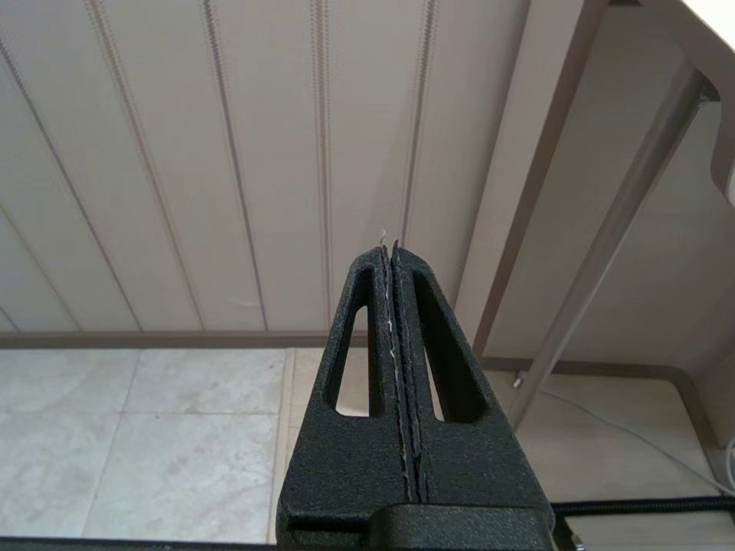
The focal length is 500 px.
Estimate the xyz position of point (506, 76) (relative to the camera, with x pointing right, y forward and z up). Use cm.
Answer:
(16.9, 62.5, 24.5)

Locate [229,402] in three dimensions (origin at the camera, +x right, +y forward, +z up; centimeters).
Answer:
(-26.2, 92.8, -24.1)

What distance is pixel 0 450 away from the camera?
0.855 meters

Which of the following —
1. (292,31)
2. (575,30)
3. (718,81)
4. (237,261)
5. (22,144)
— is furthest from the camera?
(237,261)

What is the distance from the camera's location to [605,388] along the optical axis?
0.985m

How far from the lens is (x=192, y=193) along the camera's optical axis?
2.437ft

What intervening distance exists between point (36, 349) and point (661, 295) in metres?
1.185

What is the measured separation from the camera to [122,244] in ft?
2.659

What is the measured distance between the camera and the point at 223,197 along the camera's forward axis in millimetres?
751

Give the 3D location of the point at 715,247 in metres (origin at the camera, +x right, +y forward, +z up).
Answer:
(0.528, 0.784, 0.042)

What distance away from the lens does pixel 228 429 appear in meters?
0.892

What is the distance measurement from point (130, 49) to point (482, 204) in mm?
502

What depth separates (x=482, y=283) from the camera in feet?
2.227

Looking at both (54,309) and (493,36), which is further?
(54,309)

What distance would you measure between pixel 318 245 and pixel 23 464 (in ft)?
2.117

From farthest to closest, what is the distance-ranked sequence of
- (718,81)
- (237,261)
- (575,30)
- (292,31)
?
(237,261), (292,31), (575,30), (718,81)

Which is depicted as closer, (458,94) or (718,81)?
(718,81)

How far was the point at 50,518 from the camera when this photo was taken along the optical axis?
77.9 centimetres

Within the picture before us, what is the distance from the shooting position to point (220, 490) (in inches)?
32.20

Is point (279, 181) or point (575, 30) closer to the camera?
point (575, 30)

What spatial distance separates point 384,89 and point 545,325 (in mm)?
534

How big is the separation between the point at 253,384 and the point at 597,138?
2.331 feet

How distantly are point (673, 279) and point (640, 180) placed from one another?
23.24 inches
